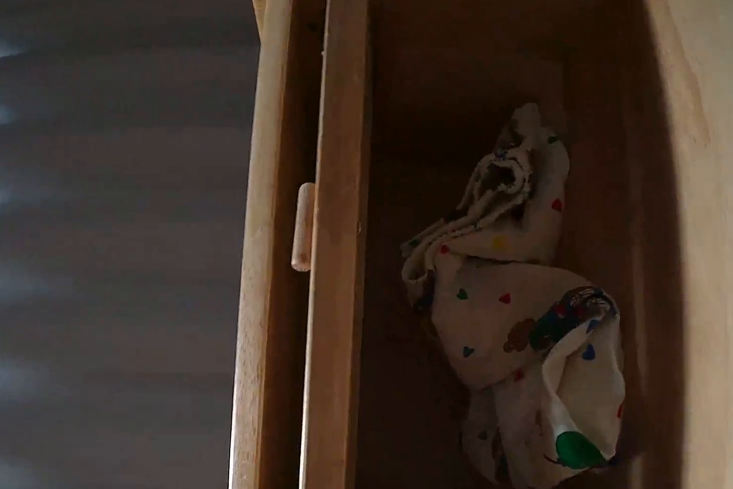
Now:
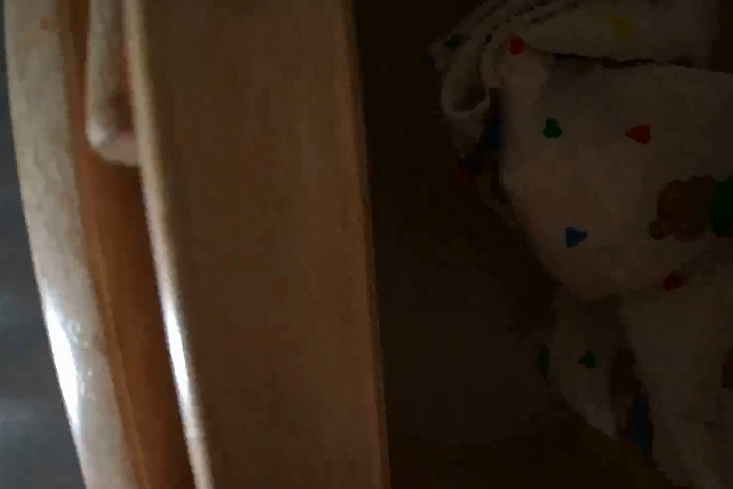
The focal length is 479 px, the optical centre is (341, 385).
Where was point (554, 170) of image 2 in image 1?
[460, 315]
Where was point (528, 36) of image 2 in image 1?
[450, 245]
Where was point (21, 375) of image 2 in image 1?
[27, 443]
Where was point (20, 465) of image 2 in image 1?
out of view
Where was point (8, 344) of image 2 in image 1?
[22, 414]
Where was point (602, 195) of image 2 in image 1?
[483, 329]
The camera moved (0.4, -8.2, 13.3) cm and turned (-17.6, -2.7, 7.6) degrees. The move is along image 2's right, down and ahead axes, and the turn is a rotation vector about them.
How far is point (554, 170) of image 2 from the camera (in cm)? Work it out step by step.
In image 1: (460, 315)
Lens distortion: too large to triangulate
Depth ≈ 18.9 cm
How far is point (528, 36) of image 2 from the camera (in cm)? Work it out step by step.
In image 1: (450, 245)
Lens distortion: too large to triangulate
Depth ≈ 16.9 cm
